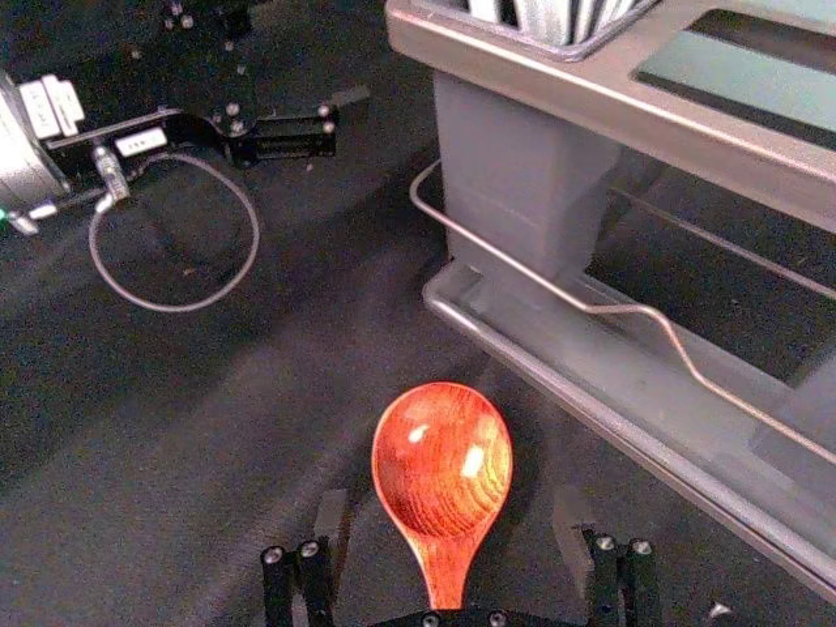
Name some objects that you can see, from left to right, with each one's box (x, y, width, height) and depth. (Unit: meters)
- wooden spoon: [372, 383, 140, 226]; 0.225 m
- gray dish rack: [387, 0, 449, 602]; 0.166 m
- gray plastic utensil holder: [435, 72, 185, 234]; 0.182 m

